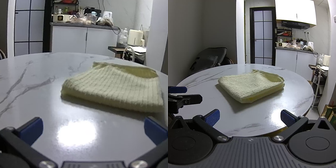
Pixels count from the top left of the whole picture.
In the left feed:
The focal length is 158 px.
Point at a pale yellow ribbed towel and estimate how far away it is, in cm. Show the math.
Location: (114, 88)
Edge pixels: (72, 76), (162, 93)
Size in the image = √((162 − 72)² + (93 − 76)²) = 92 px
True size ≈ 16.6 cm
Distance from the camera = focal length × true size / size in the image = 158 × 16.6 / 92 = 28.5 cm
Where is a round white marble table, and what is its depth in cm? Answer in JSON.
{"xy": [10, 84], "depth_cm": 28.3}
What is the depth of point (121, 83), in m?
0.31
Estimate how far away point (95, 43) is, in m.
2.23
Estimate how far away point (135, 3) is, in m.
2.69
